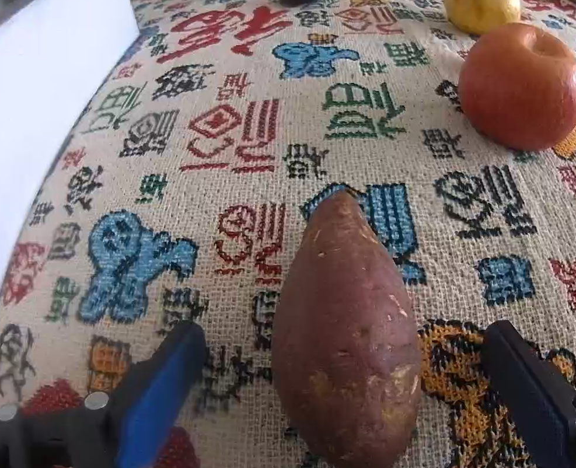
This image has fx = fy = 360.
The spot at (185,241) — depth?
A: 25.2 centimeters
B: 42.8 centimeters
C: 72.7 centimeters
D: 14.8 centimeters
D
Which one's nearer, the spot at (177,102) or the spot at (269,10)?
A: the spot at (177,102)
B: the spot at (269,10)
A
how far between the spot at (185,241) and the spot at (309,430)
A: 5.3 centimeters
B: 9.8 centimeters
C: 2.9 centimeters
D: 18.2 centimeters
B
Find out if the spot at (207,206) is farther than 10 centimeters from the camera
A: Yes
B: No
A
If I'm looking through this camera, how far away is the spot at (309,430)?
A: 3.7 centimeters
B: 7.2 centimeters
B
